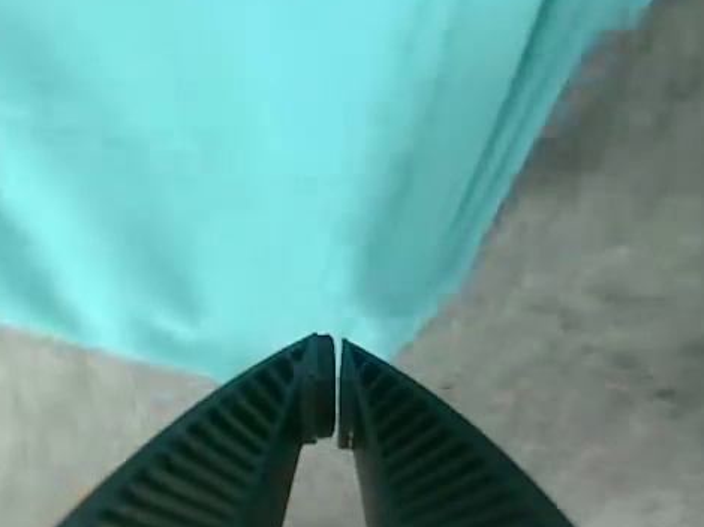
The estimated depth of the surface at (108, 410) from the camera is 202 mm.
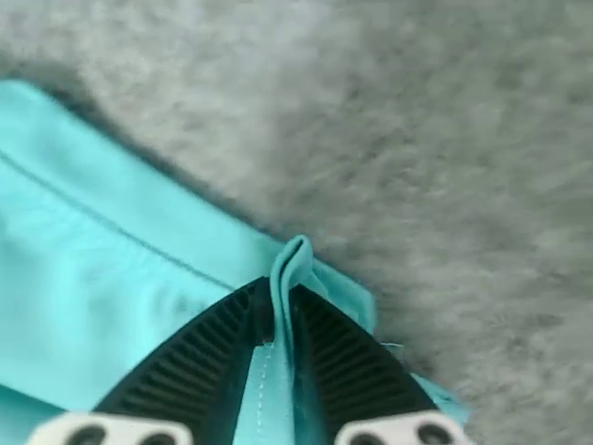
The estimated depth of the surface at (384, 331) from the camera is 137 mm.
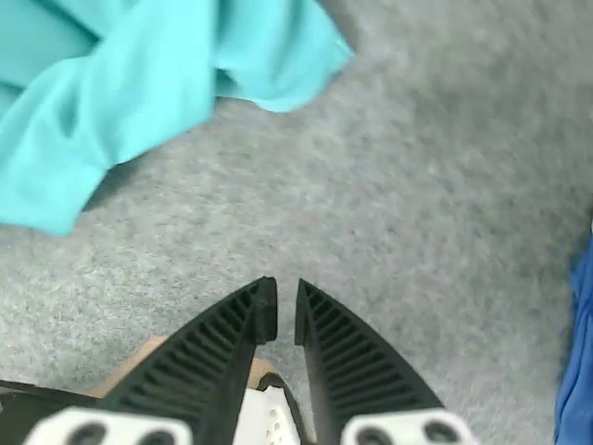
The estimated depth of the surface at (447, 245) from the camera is 232 mm.
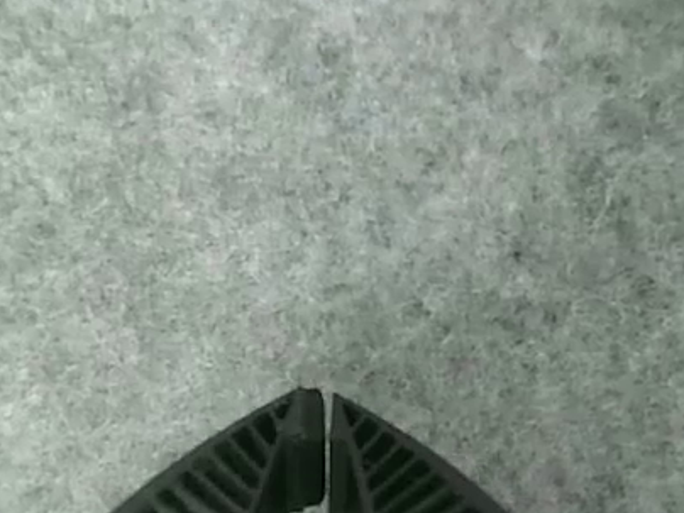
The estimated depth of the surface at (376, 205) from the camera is 140 mm.
